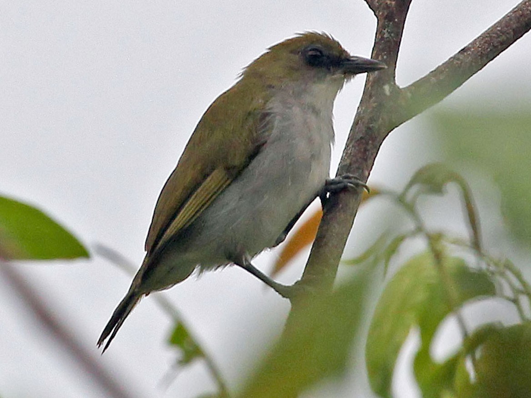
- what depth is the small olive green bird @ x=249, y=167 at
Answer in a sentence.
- The depth of the small olive green bird @ x=249, y=167 is 38.9cm.
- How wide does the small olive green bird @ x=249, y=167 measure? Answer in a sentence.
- For the small olive green bird @ x=249, y=167, the width is 4.4cm.
